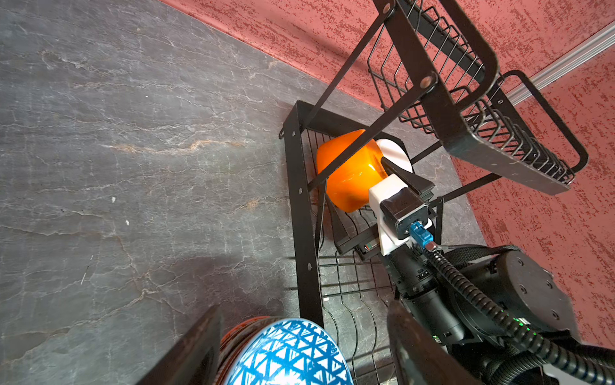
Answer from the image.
Prompt: Suppose a half-photo thumbnail must exclude the ribbed black hose @ x=475, y=295. Which half, left or right, should it show?
Response: left

Prompt: If the ribbed black hose @ x=475, y=295 were slid right in the camera's view with the gripper held still, would the two get closer?
Response: no

